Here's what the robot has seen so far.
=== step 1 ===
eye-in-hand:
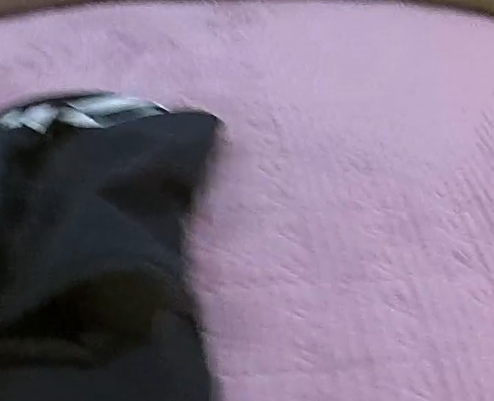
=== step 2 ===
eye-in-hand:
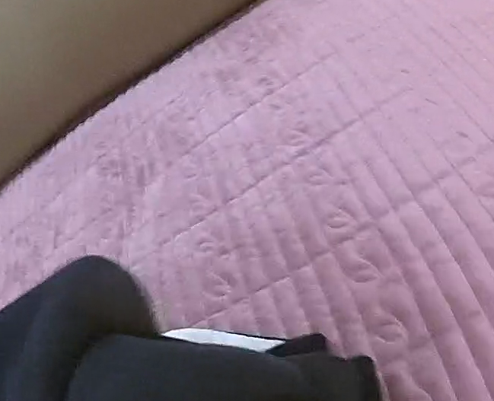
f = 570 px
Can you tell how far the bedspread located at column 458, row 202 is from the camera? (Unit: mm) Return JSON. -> {"answer_mm": 211}
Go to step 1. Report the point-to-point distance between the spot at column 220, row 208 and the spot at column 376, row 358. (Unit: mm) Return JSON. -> {"answer_mm": 156}
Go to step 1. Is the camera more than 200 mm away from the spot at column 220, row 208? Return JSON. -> {"answer": true}
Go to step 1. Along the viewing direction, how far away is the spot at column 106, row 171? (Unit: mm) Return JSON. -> {"answer_mm": 355}
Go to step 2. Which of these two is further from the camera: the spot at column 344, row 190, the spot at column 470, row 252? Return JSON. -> {"answer": "spot at column 344, row 190"}
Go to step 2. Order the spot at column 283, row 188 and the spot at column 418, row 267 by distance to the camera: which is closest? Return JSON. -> {"answer": "spot at column 418, row 267"}
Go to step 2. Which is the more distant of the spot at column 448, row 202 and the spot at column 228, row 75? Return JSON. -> {"answer": "spot at column 228, row 75"}
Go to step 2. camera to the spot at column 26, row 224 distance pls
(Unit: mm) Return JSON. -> {"answer_mm": 415}
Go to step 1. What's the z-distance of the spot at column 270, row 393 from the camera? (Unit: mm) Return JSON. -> {"answer_mm": 297}
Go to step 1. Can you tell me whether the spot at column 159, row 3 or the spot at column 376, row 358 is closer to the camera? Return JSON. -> {"answer": "spot at column 376, row 358"}
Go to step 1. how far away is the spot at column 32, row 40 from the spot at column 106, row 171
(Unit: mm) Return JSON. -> {"answer_mm": 356}
